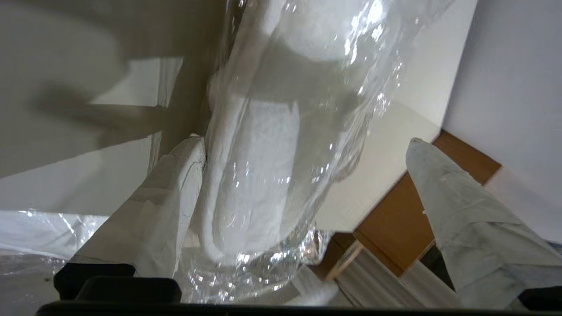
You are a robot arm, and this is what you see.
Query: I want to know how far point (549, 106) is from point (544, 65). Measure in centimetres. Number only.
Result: 8.3
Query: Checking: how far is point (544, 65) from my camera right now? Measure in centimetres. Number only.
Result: 33.6
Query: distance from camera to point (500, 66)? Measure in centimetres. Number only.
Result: 38.6
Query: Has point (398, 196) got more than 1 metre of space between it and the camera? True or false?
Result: False.
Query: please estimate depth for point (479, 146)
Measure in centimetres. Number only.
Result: 63.8
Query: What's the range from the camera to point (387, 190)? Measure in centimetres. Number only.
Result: 70.0
